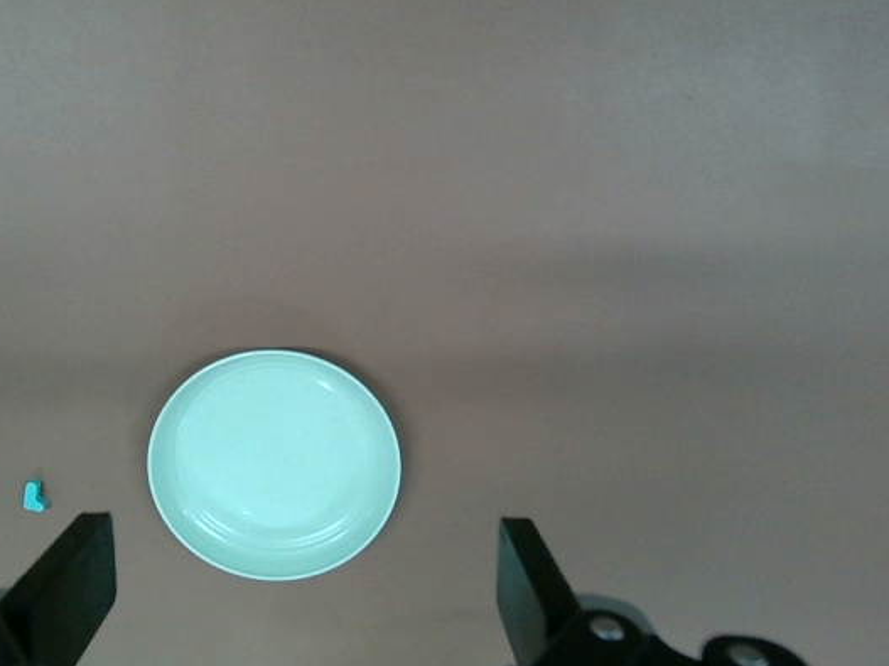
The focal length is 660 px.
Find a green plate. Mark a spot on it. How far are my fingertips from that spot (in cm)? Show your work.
Where the fingertips would meet: pixel (312, 531), depth ≈ 16.4 cm
Green plate: pixel (274, 466), depth ≈ 53.1 cm
Forward = object depth - fingertip depth = 53.1 - 16.4 = 36.7 cm
Right of the fingertips ≈ -5.5 cm
Down from the fingertips ≈ 8.0 cm
Straight-line distance = √(forward² + right² + down²) = √(36.7² + (-5.5)² + 8.0²) = 38.0 cm
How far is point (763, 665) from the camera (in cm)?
9.2
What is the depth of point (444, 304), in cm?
50.7
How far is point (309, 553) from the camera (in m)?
0.539
